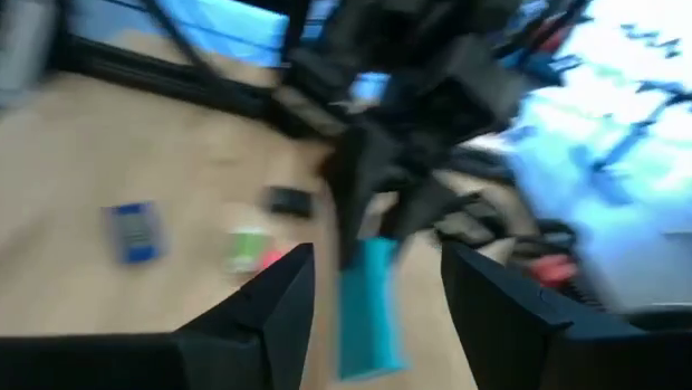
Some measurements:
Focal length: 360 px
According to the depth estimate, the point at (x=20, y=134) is 40 centimetres from the camera.
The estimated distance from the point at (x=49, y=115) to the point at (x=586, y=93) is 401 centimetres.
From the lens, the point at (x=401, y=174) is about 22 centimetres away.
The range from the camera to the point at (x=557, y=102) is 342 centimetres.
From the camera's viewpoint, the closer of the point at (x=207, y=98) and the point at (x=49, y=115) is the point at (x=49, y=115).
